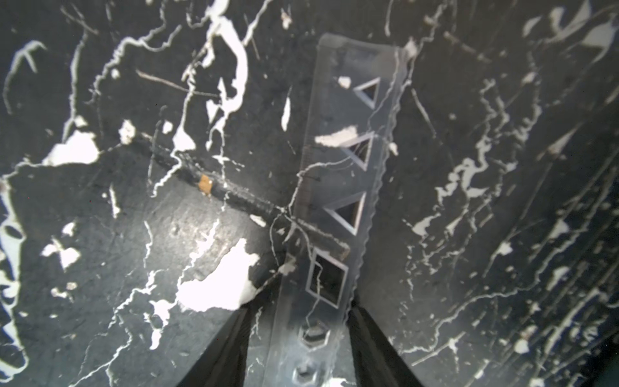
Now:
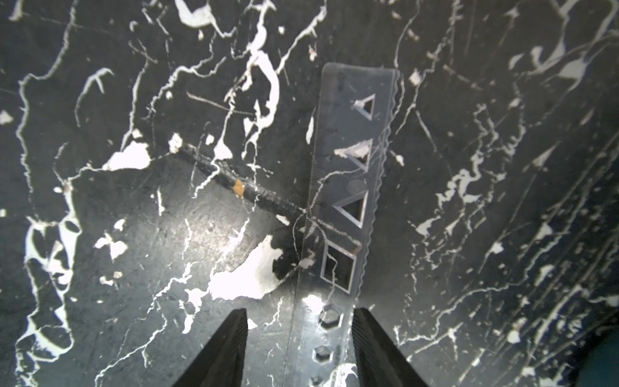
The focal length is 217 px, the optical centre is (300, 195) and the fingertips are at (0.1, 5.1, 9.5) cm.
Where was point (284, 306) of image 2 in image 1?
[263, 317]
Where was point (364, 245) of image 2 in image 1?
[357, 253]
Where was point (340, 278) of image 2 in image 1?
[326, 285]
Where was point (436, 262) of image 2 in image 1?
[435, 266]
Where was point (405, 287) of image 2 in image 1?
[400, 294]
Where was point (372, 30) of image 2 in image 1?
out of view
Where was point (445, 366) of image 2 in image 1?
[445, 379]
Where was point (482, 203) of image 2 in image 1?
[488, 197]
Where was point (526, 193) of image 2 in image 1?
[540, 185]
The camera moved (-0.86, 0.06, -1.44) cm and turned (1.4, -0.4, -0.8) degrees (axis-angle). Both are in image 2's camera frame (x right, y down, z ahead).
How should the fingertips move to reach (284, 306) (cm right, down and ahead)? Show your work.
Match in image 1: (263, 317)
Lens distortion: small
Without the rotation = (263, 317) rotated by (-1.4, 0.4, 0.8) degrees = (262, 323)
Parallax in x = 262 - 284 = -22 px
Pixels from centre = 262 - 300 = -38 px
Depth = (focal length * move right - pixels from centre * move ahead) / parallax = (217 * (-0.86) - (-38) * (-1.44)) / (-22) = (-186.62 - 54.72) / (-22) = -241.34 / (-22) = 11.0 cm
Right of the camera ≈ -0.8 cm
Down from the camera ≈ 5.2 cm
From the fingertips = (right, down, depth) - fingertips = (-0.8, 5.2, 11.0) - (0.1, 5.1, 9.5) = (-0.9, 0.1, 1.5) cm
If I closed now, would that point be between the fingertips? maybe
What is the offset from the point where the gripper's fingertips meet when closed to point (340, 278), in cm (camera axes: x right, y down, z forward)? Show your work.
Match in image 1: (326, 285)
Lens distortion: small
Without the rotation = (326, 285) rotated by (-1.4, 0.4, 0.8) degrees = (327, 292)
Parallax in y = 292 - 278 = 14 px
Pixels from centre = 292 - 195 = 97 px
Depth = (focal length * move down - pixels from centre * move ahead) / parallax = (217 * 0.06 - 97 * (-1.44)) / 14 = (13.02 - (-139.68)) / 14 = 152.7 / 14 = 10.9 cm
Right of the camera ≈ 2.0 cm
Down from the camera ≈ 3.9 cm
From the fingertips = (right, down, depth) - fingertips = (2.0, 3.9, 10.9) - (0.1, 5.1, 9.5) = (1.9, -1.2, 1.4) cm
If I closed now, would that point be between the fingertips? no
